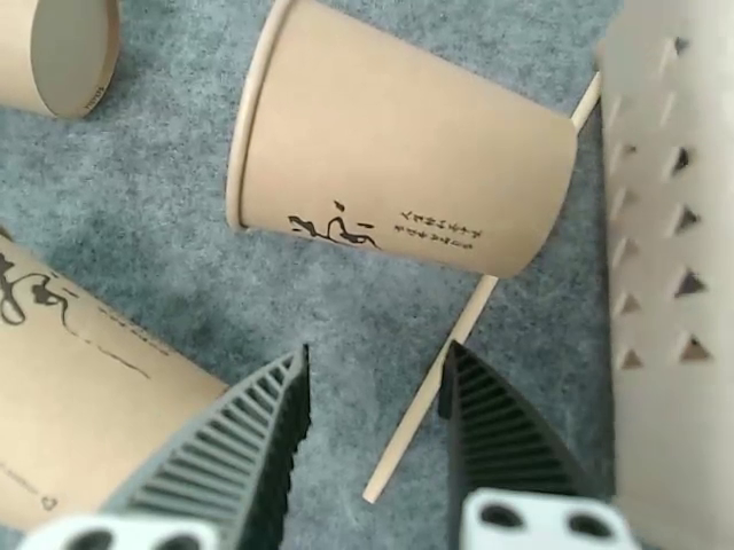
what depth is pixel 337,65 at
Close to 0.129 meters.
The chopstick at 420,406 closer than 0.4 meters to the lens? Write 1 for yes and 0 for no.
1
